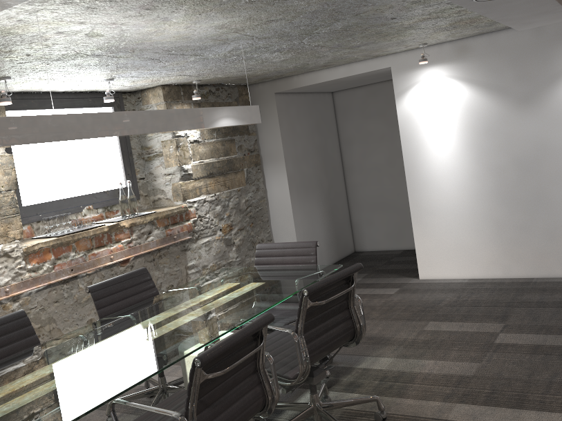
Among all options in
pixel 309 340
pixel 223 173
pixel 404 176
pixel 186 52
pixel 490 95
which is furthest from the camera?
pixel 404 176

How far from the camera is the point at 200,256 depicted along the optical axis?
559 centimetres

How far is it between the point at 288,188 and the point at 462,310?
2388mm

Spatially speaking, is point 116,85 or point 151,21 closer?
point 151,21

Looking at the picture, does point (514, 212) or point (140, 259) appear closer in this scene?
point (140, 259)

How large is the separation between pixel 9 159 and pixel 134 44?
128 cm

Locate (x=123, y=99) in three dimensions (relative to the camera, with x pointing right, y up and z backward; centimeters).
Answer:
(-140, 99, -543)

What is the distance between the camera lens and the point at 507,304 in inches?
186

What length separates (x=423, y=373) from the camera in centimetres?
369

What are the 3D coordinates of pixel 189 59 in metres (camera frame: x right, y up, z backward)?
(-0.63, 1.04, -4.21)

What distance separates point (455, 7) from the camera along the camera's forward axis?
12.3ft

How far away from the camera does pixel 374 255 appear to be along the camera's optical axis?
7.31m

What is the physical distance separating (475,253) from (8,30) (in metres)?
4.31

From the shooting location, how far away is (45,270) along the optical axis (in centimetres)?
419

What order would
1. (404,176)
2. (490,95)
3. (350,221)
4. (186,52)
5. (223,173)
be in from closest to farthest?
(186,52), (490,95), (223,173), (404,176), (350,221)

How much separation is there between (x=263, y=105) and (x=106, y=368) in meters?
4.40

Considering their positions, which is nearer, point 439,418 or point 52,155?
point 439,418

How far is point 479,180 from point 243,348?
12.2 feet

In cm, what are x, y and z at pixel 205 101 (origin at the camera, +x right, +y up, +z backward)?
(-72, 105, -582)

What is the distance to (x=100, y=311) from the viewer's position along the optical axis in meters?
3.52

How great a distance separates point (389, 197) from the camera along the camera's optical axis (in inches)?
290

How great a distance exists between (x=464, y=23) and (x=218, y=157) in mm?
2601

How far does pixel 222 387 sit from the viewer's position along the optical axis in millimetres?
2246
